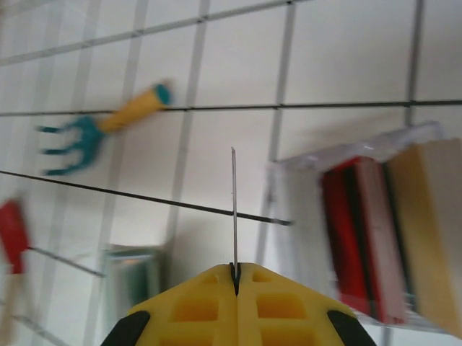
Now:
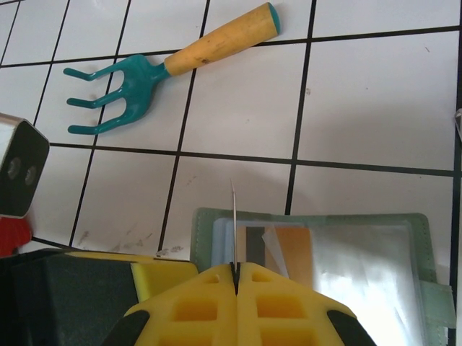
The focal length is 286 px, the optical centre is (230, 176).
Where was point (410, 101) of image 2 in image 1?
[245, 160]
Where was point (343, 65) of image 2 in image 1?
[209, 129]
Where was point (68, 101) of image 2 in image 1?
[44, 153]
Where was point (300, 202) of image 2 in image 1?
[180, 232]
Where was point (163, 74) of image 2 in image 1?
[101, 132]
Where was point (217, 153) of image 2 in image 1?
[135, 193]
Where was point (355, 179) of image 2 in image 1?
[211, 216]
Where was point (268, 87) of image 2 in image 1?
[165, 144]
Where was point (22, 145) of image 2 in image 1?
out of view
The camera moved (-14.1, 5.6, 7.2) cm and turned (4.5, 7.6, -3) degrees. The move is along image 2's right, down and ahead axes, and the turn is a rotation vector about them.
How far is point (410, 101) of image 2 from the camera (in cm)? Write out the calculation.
In image 1: (245, 160)
Lens distortion: small
Corrected for the turn = (245, 160) rotated by (-4.5, -7.6, 3) degrees = (207, 182)
Shift in x = 207 - 410 = -203 px
Pixels from centre = 207 - 230 = -23 px
Depth = (focal length * move right - pixels from centre * move ahead) / shift = (286 * (-14.1) - (-23) * 7.2) / (-203) = (-4032.6 - (-165.6)) / (-203) = -3867 / (-203) = 19.0 cm
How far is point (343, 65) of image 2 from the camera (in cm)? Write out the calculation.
In image 1: (209, 129)
Lens distortion: small
Corrected for the turn = (209, 129) rotated by (-4.5, -7.6, 3) degrees = (173, 149)
Shift in x = 173 - 343 = -170 px
Pixels from centre = 173 - 230 = -57 px
Depth = (focal length * move right - pixels from centre * move ahead) / shift = (286 * (-14.1) - (-57) * 7.2) / (-170) = (-4032.6 - (-410.4)) / (-170) = -3622.2 / (-170) = 21.3 cm
